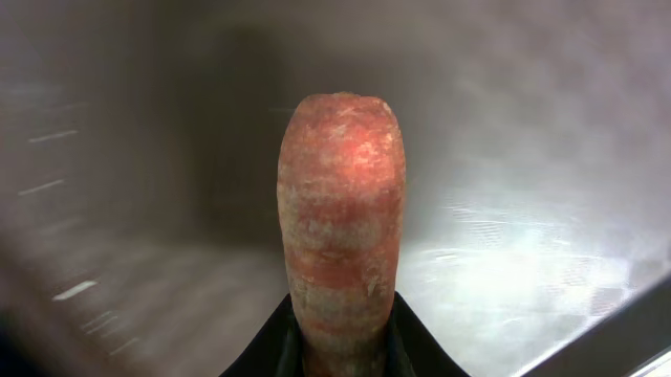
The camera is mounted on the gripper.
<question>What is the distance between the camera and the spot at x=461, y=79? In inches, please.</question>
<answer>Roughly 5.2 in</answer>
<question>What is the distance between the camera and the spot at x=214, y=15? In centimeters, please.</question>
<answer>Roughly 13.9 cm</answer>
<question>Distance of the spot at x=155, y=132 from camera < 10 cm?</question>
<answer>No</answer>
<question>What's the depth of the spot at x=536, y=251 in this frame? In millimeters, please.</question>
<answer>Roughly 138 mm</answer>
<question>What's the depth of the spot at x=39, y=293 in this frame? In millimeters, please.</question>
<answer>Roughly 167 mm</answer>
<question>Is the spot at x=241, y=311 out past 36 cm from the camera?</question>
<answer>No</answer>
